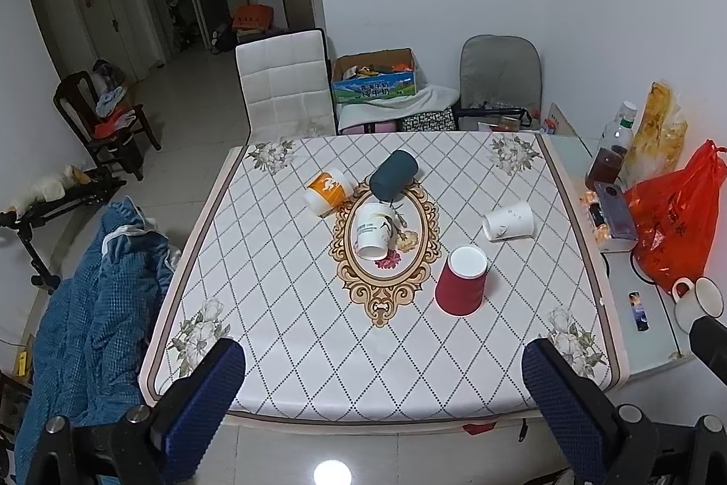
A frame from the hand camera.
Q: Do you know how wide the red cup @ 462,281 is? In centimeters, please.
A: ~7.3 centimeters
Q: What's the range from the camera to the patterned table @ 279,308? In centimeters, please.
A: ~59.0 centimeters
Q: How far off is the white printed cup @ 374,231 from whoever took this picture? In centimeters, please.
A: ~61.6 centimeters
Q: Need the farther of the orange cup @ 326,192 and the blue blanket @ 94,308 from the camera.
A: The blue blanket
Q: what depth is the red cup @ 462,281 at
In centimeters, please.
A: ~50.0 centimeters
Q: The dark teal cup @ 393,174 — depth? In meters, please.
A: ~0.705 meters
